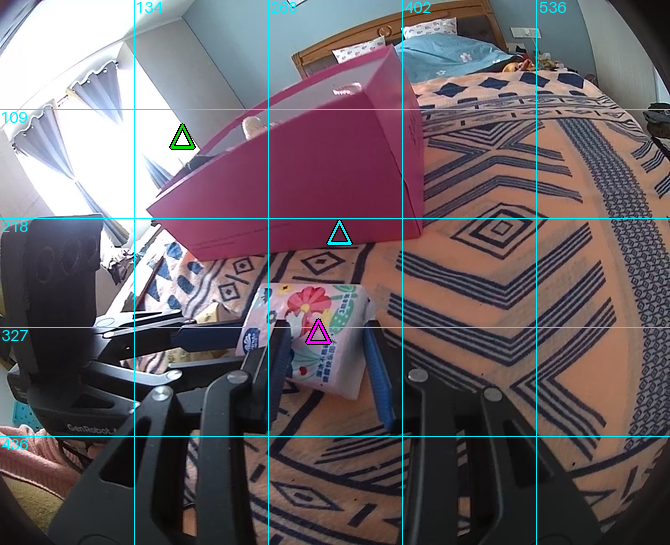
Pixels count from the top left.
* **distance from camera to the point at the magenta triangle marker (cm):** 12
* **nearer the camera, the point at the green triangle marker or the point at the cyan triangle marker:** point at the cyan triangle marker
